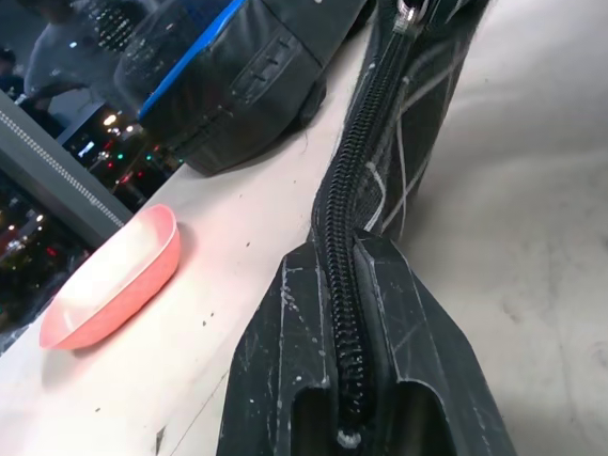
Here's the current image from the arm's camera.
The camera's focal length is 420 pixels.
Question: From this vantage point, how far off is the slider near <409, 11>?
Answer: around 11cm

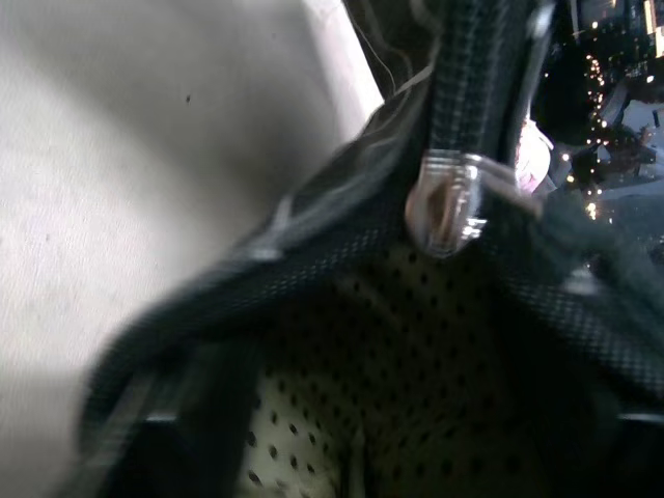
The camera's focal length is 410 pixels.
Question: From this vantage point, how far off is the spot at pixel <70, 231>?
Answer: around 10cm

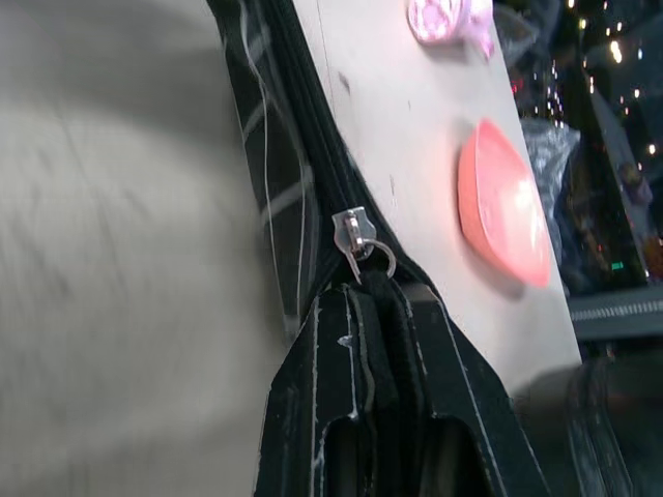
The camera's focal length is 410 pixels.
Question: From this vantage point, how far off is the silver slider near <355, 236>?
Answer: around 9cm

